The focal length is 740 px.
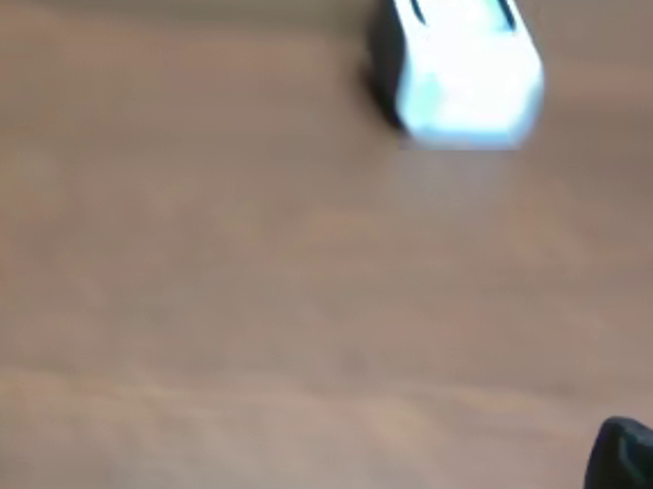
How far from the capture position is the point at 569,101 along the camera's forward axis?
1.972 ft

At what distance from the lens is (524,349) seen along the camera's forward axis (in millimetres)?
370

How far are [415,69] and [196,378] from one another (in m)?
0.262

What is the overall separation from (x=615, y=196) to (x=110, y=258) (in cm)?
32.1

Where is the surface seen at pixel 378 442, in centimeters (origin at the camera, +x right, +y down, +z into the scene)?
(1.9, 7.8, 30.7)

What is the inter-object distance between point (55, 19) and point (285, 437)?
1.316 feet

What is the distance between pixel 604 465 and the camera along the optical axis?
0.311 feet

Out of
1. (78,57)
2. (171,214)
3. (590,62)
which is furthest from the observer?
(590,62)

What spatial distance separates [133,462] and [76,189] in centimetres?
17.0

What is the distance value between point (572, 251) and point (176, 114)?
0.808ft

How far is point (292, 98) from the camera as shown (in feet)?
1.692

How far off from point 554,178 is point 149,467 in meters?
0.335

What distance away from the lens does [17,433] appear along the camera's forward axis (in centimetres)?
26.5

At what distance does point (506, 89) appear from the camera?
1.645 ft

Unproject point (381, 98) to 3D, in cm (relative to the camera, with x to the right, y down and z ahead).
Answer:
(3.7, -10.5, 54.3)

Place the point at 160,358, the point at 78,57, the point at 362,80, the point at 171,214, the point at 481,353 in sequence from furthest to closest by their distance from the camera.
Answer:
1. the point at 362,80
2. the point at 78,57
3. the point at 171,214
4. the point at 481,353
5. the point at 160,358

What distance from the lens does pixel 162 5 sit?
58.8 cm

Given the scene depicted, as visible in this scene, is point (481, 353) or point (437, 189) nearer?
point (481, 353)

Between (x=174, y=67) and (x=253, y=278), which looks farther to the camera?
(x=174, y=67)

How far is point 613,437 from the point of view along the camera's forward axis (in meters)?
0.095

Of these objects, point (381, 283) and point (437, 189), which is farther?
point (437, 189)

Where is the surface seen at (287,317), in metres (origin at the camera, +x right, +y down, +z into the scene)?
(-0.019, 0.033, 0.348)

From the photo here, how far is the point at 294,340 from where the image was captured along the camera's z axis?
13.32 inches
